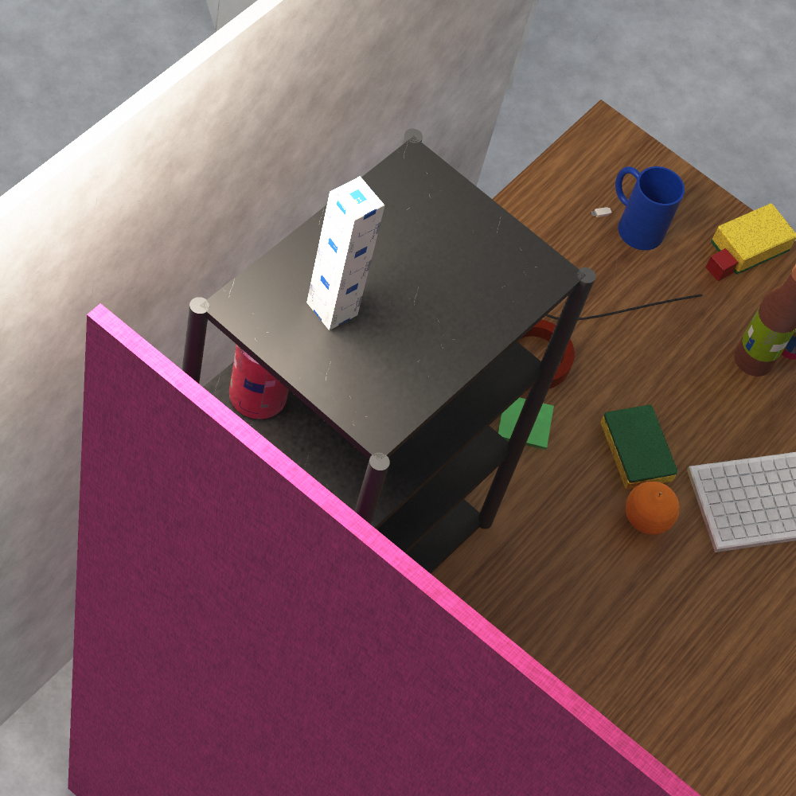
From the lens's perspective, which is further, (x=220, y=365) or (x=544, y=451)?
(x=220, y=365)

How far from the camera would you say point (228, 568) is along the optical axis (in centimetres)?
221.7

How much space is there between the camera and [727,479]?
9.016ft

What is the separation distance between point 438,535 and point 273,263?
63.8 centimetres

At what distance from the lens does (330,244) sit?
6.521ft

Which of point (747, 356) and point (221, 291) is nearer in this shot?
point (221, 291)

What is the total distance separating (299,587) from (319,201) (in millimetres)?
894

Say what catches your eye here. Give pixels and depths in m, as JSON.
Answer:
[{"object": "sponge", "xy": [638, 446], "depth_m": 2.740}, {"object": "plug", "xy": [601, 212], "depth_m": 2.970}]

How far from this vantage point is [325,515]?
1973 mm

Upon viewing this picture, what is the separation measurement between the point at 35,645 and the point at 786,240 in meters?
1.324

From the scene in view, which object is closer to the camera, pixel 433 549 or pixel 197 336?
pixel 197 336

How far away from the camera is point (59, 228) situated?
2.236 m

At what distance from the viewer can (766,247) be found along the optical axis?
115.72 inches

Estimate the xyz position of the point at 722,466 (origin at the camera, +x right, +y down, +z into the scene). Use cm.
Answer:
(45.1, 9.5, 275.9)

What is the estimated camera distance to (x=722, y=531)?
270.0cm

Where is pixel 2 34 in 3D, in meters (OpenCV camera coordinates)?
(-0.799, -0.735, 4.008)

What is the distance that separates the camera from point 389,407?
204.8 cm

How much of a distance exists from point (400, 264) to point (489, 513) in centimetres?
57.7
